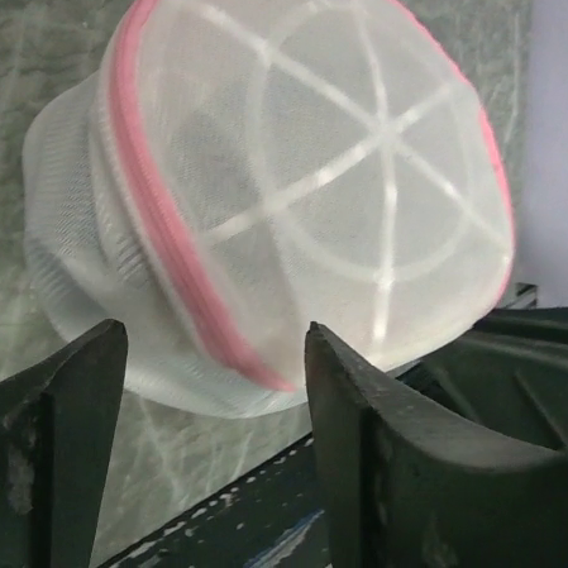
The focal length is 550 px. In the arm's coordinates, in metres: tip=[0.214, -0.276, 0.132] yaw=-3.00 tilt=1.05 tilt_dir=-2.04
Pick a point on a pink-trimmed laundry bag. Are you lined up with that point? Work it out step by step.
Pink-trimmed laundry bag: pixel (266, 181)
Going straight down, the gripper lands at: (214, 331)
Error right in the picture ≈ 0.013 m
Error up in the picture ≈ 0.041 m
Picture right, in the arm's axes = (cos(yaw), sin(yaw)) = (cos(-3.00), sin(-3.00)) = (-0.990, -0.141)
Picture up, in the arm's axes = (-sin(yaw), cos(yaw)) = (0.141, -0.990)
Move = error right × picture right + error up × picture up = 0.013 × (-0.990, -0.141) + 0.041 × (0.141, -0.990) = (-0.007, -0.042) m
New position = tip + move = (0.214, -0.276) + (-0.007, -0.042) = (0.207, -0.318) m
Length of the move = √((-0.007)² + (-0.042)²) = 0.043 m
Lined up (within 0.02 m)? 0.043 ≥ 0.02, so no
